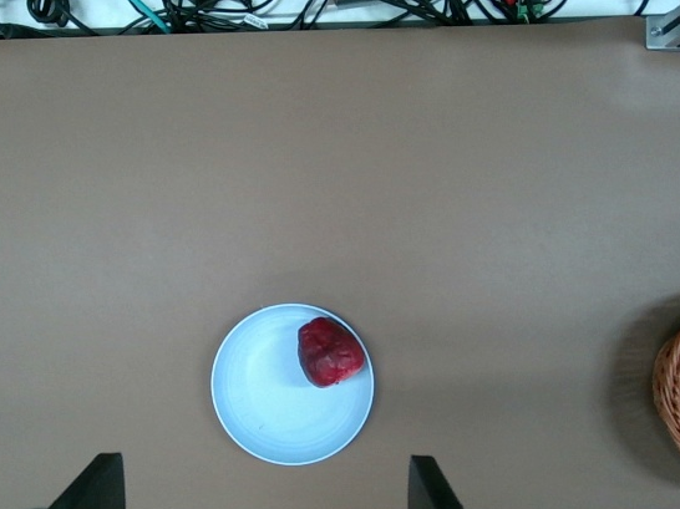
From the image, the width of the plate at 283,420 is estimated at 20.0 centimetres.
